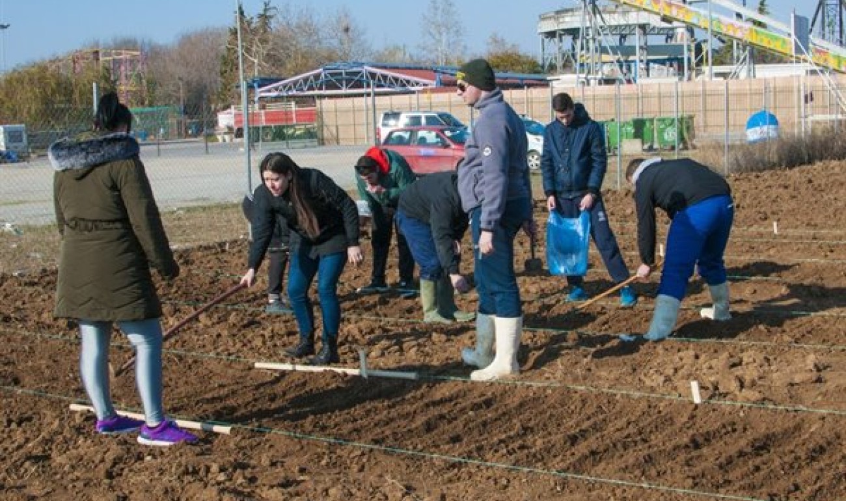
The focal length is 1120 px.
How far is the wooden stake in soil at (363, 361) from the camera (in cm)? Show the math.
Edge pixels: (361, 348), (364, 378)
Physical size ≈ 19.3 cm
Apparent size = √((364 - 361)² + (378 - 348)²) = 30 px
Distance = focal length × physical size / apparent size = 1120 × 19.3 / 30 = 720.5 cm
